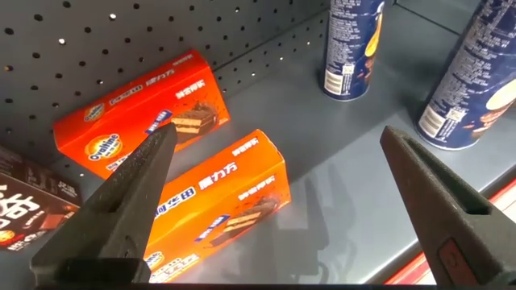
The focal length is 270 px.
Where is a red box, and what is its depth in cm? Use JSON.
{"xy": [174, 96], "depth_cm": 29.5}
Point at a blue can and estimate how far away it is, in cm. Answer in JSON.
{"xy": [355, 14], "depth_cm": 25.4}
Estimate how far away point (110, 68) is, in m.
0.28
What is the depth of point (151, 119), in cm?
30.1
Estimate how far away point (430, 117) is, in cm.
29.3
